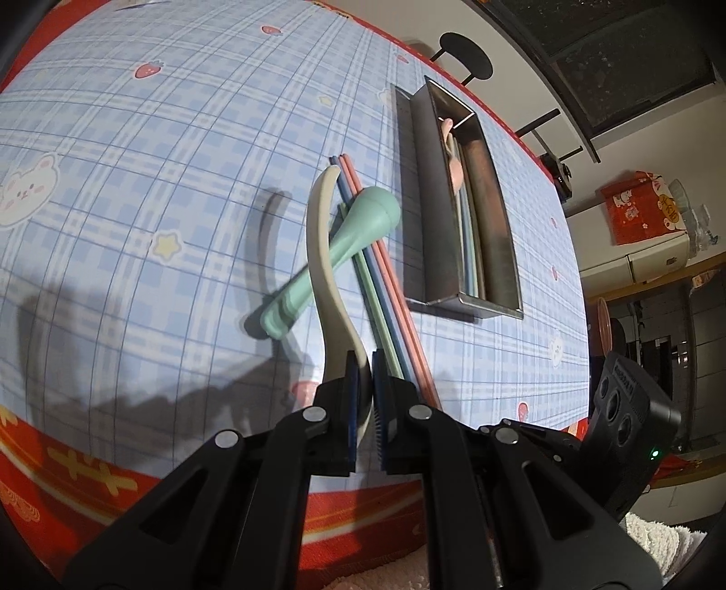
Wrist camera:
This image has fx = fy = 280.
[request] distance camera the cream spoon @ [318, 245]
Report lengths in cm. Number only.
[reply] 12.4
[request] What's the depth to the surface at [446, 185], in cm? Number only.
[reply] 20.5
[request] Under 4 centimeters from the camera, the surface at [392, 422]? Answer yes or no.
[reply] No
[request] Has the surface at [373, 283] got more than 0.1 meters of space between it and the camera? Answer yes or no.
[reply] Yes
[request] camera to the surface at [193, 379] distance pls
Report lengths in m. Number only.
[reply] 0.116
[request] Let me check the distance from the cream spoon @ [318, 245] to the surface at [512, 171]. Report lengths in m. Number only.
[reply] 0.452
